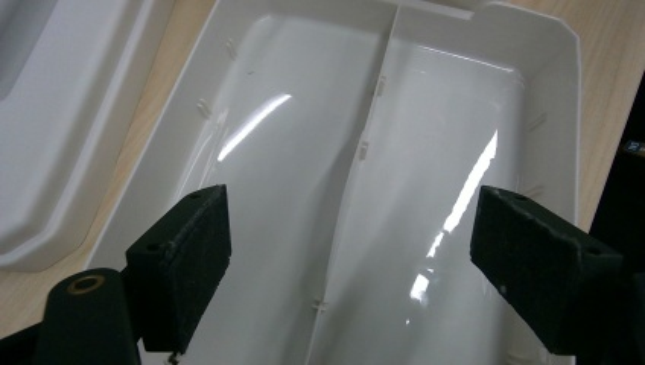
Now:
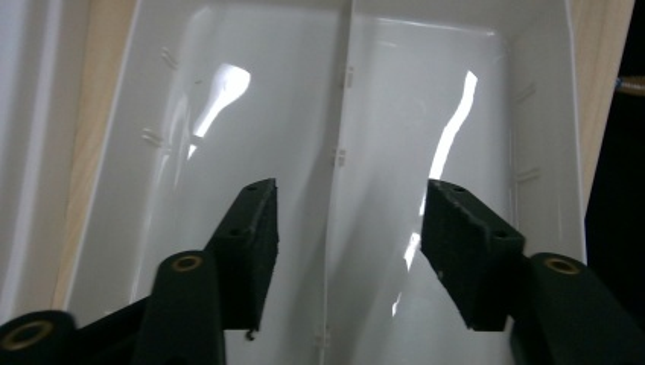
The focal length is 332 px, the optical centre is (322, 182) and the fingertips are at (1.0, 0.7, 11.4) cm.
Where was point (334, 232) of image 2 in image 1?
[344, 231]
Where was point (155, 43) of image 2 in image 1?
[224, 33]
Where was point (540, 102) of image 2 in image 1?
[550, 130]
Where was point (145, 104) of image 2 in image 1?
[205, 79]
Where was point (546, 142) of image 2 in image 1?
[552, 163]
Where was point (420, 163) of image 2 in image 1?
[434, 172]
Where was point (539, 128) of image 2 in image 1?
[546, 152]
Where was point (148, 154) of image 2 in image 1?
[197, 124]
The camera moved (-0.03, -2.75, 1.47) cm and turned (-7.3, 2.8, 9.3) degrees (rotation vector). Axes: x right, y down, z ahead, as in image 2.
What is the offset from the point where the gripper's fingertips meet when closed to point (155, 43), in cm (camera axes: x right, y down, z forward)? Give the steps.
Match in image 1: (224, 33)
Lens distortion: small
Corrected for the turn = (224, 33) rotated by (7.3, -2.8, -9.3) degrees = (170, -3)
Parallax in y = -3 - 43 = -46 px
Pixels from centre = -3 - 182 = -185 px
Depth = (focal length · move down - pixels from centre · move ahead) / parallax = (332 · (-2.75) - (-185) · 1.47) / (-46) = (-913 - (-271.95)) / (-46) = -641.05 / (-46) = 13.9 cm
Right of the camera = (x - centre x) · depth / focal length = (155 - 322) · 13.9 / 332 = -7.0 cm
Down from the camera = (y - centre y) · depth / focal length = (43 - 182) · 13.9 / 332 = -5.8 cm
Offset = (right, down, depth) - fingertips = (-7.0, -5.8, 13.9) - (1.0, 0.7, 11.4) = (-8.0, -6.5, 2.5) cm
If I closed now, would that point be between the fingertips? no
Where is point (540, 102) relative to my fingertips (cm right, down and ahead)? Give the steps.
Match in image 1: (550, 130)
Lens distortion: small
Corrected for the turn = (550, 130) rotated by (7.3, -2.8, -9.3) degrees = (520, 53)
Parallax in y = 53 - 102 = -49 px
Pixels from centre = 53 - 182 = -129 px
Depth = (focal length · move down - pixels from centre · move ahead) / parallax = (332 · (-2.75) - (-129) · 1.47) / (-49) = (-913 - (-189.63)) / (-49) = -723.37 / (-49) = 14.8 cm
Right of the camera = (x - centre x) · depth / focal length = (540 - 322) · 14.8 / 332 = 9.7 cm
Down from the camera = (y - centre y) · depth / focal length = (102 - 182) · 14.8 / 332 = -3.6 cm
Offset = (right, down, depth) - fingertips = (9.7, -3.6, 14.8) - (1.0, 0.7, 11.4) = (8.7, -4.3, 3.4) cm
If I closed now, would that point be between the fingertips? no
